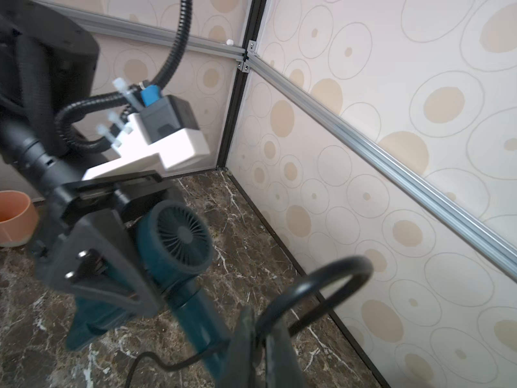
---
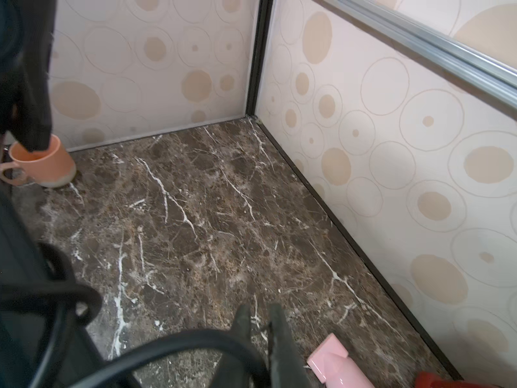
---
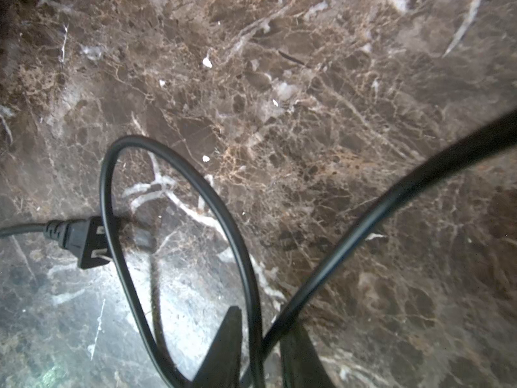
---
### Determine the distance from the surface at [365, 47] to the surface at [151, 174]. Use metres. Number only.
0.146

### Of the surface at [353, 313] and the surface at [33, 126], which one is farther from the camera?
surface at [33, 126]

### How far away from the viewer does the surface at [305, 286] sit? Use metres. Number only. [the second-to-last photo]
0.507

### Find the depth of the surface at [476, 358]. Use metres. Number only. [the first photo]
0.433

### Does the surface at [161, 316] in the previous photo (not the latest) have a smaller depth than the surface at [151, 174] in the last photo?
no

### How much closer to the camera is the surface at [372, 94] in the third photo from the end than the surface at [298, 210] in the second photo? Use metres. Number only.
0.157

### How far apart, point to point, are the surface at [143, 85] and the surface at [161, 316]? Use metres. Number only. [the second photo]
0.592

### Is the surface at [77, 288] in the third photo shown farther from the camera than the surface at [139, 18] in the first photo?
no

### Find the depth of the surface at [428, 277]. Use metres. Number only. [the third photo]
0.113

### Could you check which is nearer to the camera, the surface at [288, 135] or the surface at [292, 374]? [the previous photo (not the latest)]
surface at [292, 374]

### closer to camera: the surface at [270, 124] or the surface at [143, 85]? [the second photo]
surface at [143, 85]

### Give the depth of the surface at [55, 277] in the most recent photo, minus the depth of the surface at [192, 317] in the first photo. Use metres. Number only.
-0.047

